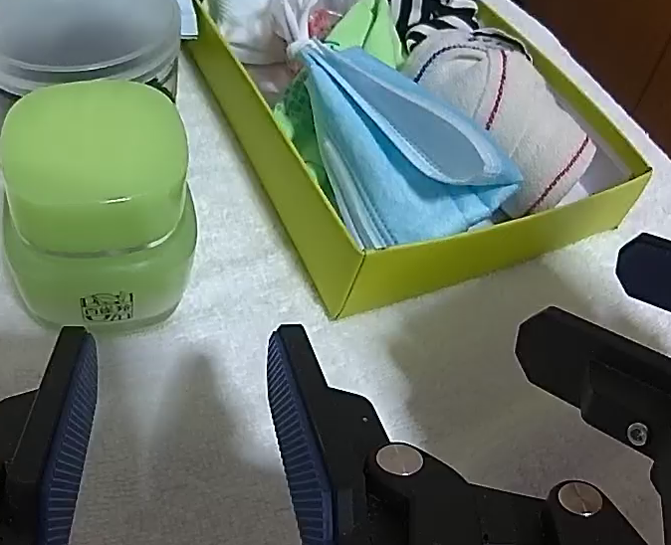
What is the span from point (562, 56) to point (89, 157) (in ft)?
1.050

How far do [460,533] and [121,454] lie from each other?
4.21 inches

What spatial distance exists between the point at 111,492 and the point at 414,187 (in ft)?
0.413

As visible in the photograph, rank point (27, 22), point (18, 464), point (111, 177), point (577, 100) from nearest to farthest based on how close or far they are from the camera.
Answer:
point (18, 464) → point (111, 177) → point (27, 22) → point (577, 100)

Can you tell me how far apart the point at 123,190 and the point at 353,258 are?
6.8 cm

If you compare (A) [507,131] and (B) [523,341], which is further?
(A) [507,131]

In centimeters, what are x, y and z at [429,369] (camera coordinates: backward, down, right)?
(-19.2, 3.1, 3.0)

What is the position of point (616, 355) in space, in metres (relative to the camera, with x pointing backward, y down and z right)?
(-0.118, 0.019, 0.059)

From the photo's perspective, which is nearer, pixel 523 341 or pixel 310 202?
pixel 523 341

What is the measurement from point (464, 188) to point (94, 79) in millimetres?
119

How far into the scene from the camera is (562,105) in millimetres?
268

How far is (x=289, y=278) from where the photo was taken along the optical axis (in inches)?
7.90

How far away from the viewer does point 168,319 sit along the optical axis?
0.180 metres

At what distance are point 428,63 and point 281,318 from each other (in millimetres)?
106

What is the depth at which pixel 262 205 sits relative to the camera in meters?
0.217

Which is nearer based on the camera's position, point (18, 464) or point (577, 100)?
point (18, 464)

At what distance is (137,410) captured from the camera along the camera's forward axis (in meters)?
0.160

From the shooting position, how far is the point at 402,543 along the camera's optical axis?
0.074 meters

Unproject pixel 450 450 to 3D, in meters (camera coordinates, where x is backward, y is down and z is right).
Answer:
(-0.177, 0.053, 0.036)

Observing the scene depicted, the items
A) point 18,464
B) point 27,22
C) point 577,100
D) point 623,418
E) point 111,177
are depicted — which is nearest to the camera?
point 18,464

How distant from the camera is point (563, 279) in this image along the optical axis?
230 millimetres

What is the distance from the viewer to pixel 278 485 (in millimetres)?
158

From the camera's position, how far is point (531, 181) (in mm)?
211
